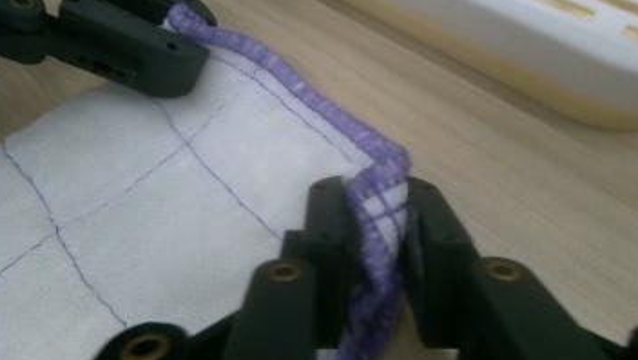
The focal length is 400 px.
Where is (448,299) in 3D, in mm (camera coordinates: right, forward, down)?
(23, 69, 21)

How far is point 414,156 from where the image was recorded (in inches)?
4.78

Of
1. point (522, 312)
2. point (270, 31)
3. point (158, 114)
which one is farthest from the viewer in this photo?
point (270, 31)

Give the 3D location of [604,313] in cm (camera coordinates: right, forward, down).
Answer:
(7.2, 9.5, 3.4)

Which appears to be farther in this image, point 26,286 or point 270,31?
point 270,31

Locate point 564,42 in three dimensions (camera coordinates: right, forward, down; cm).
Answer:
(6.4, 10.1, -3.6)

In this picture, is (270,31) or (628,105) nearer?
(628,105)

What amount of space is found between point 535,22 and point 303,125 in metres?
0.069

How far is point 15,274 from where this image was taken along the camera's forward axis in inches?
4.04

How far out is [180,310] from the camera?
0.091m

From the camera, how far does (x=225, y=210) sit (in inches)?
3.98

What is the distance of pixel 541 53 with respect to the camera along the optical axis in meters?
0.107

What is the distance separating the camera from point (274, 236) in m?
0.096

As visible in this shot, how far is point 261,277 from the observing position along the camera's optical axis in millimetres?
63

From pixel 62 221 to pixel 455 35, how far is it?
0.128 metres

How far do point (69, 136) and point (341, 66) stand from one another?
92 millimetres

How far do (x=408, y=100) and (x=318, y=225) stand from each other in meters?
0.072

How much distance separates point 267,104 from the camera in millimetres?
116

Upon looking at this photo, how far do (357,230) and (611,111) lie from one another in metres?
0.083

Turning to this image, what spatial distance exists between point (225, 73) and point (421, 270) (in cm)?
8.6

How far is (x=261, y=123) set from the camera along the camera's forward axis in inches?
4.46

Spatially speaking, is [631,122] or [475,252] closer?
[475,252]

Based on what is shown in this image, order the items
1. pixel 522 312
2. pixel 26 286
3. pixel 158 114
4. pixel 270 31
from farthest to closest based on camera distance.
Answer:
1. pixel 270 31
2. pixel 158 114
3. pixel 26 286
4. pixel 522 312
